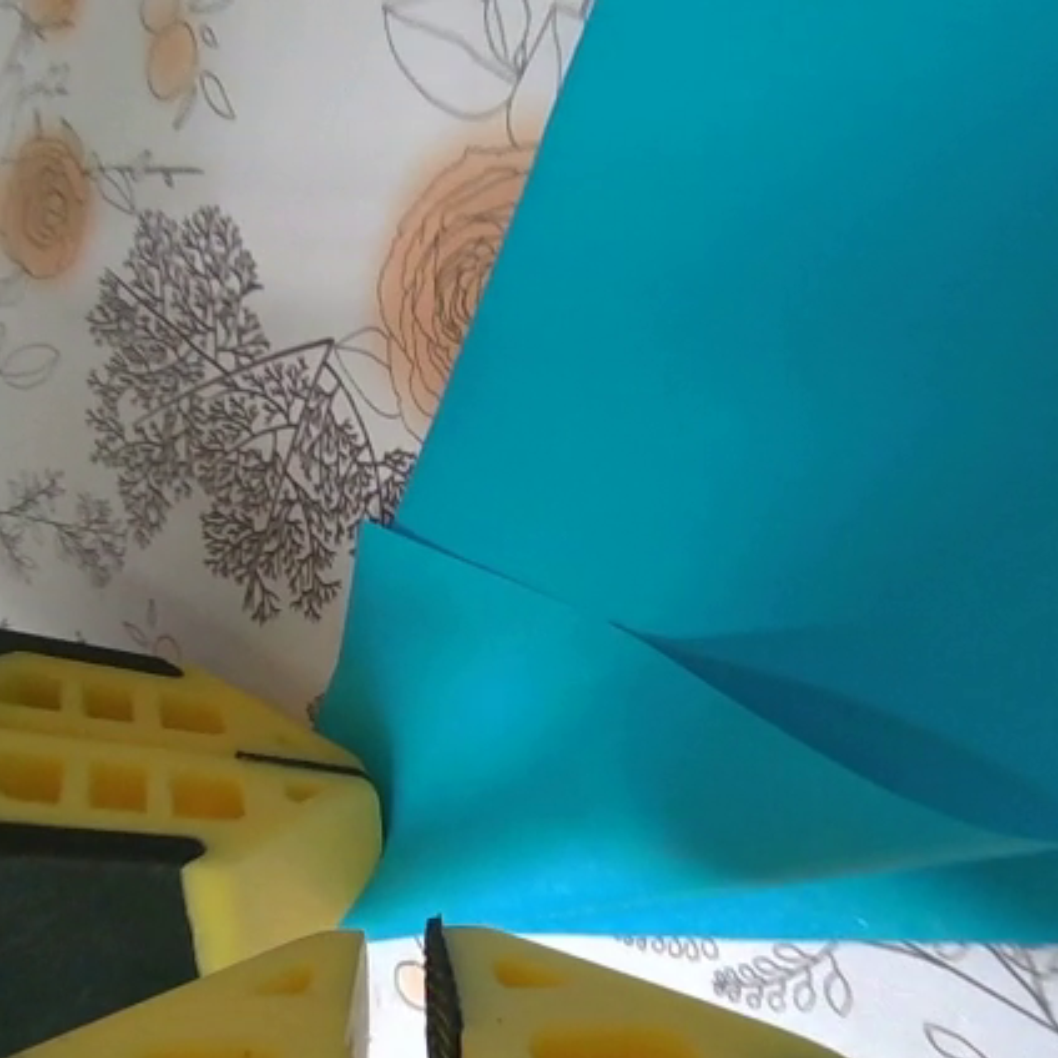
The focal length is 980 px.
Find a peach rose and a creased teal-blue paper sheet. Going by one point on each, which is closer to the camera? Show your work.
Peach rose: at (447, 235), depth ≈ 13.3 cm
Creased teal-blue paper sheet: at (764, 622), depth ≈ 11.2 cm
Comparison: 11.2 < 13.3
Closer to the camera: creased teal-blue paper sheet
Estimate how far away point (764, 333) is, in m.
0.11
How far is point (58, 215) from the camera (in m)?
0.19
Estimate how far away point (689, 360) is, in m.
0.11
